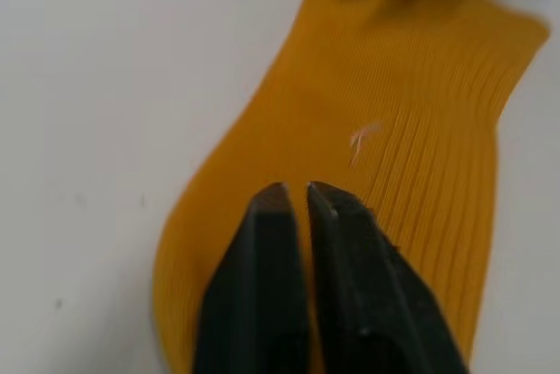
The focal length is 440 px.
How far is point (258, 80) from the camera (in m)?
0.153
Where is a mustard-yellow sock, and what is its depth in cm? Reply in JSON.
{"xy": [378, 103], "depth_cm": 14.0}
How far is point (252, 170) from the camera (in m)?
0.124
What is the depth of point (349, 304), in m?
0.060
